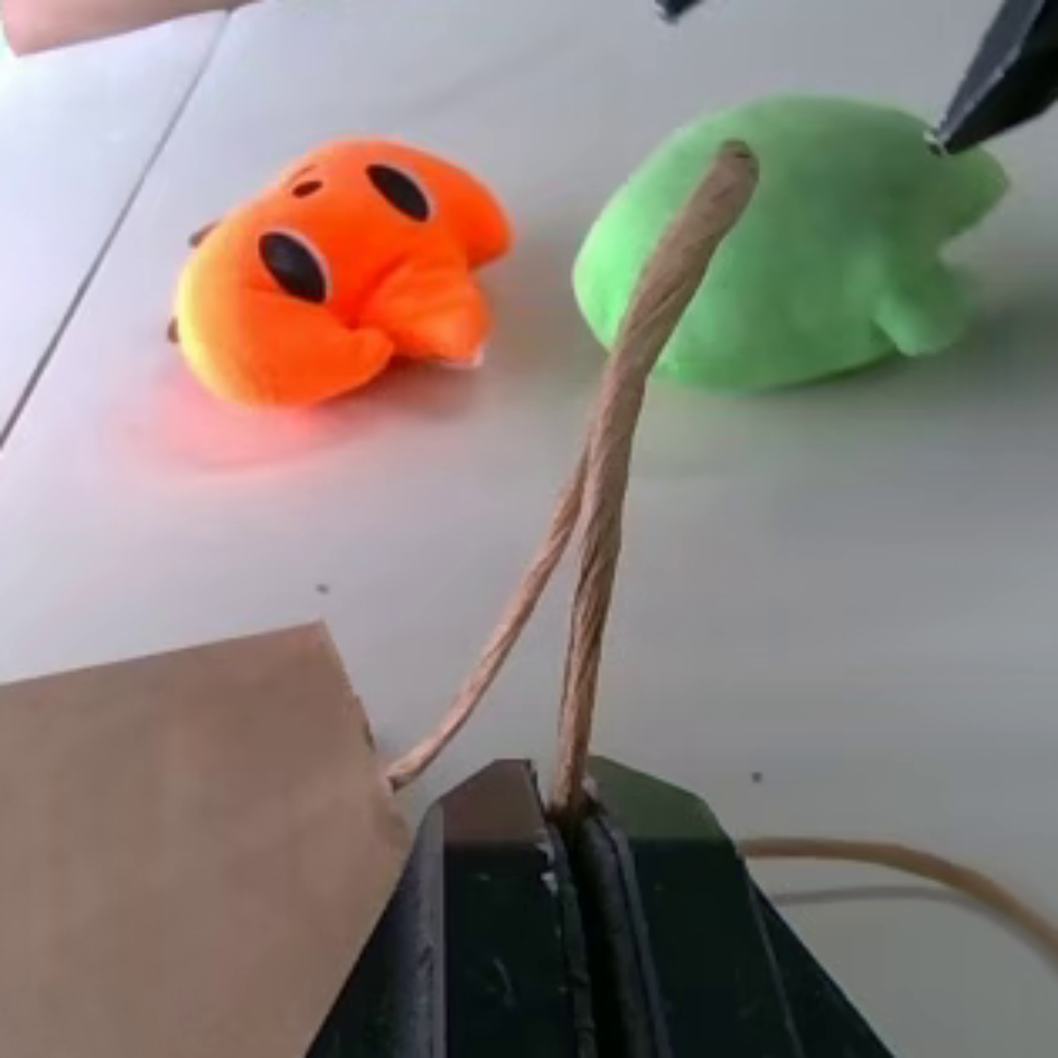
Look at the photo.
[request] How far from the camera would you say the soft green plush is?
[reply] 28.3 centimetres.
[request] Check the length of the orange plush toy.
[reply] 9.2 centimetres.
